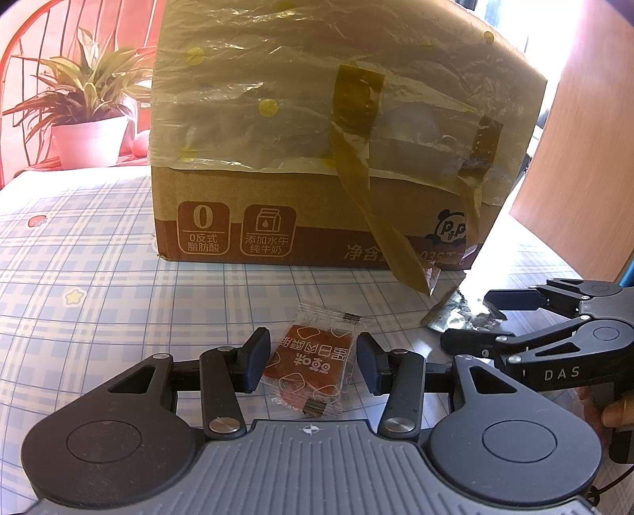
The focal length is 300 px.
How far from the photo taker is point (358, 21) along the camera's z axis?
0.118 metres

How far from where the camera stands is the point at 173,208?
0.176 meters

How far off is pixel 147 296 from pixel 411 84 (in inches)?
8.47

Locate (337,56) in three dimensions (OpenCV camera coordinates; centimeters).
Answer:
(1.5, -11.6, 13.2)

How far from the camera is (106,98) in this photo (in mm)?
327

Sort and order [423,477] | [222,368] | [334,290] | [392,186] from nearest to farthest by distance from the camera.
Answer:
1. [423,477]
2. [222,368]
3. [392,186]
4. [334,290]

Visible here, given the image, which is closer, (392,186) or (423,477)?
(423,477)

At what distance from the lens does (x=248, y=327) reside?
0.575ft

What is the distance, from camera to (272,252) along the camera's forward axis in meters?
0.214

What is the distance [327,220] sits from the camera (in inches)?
8.04

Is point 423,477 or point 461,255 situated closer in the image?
point 423,477

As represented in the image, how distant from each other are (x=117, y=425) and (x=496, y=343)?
0.179 metres

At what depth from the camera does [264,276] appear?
8.48 inches

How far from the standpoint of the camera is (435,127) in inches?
6.66

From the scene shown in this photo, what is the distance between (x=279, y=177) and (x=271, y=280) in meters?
0.075

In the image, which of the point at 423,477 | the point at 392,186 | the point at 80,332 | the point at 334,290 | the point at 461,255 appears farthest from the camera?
the point at 461,255

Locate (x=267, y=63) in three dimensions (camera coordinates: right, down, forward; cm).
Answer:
(-2.3, -10.9, 13.0)

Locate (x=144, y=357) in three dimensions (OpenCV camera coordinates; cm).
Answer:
(-9.2, 5.0, 14.0)

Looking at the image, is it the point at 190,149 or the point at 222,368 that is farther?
the point at 190,149

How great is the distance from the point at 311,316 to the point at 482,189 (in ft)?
0.568

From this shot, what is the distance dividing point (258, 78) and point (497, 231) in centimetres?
42.5

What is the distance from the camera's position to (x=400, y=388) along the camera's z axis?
0.074 m
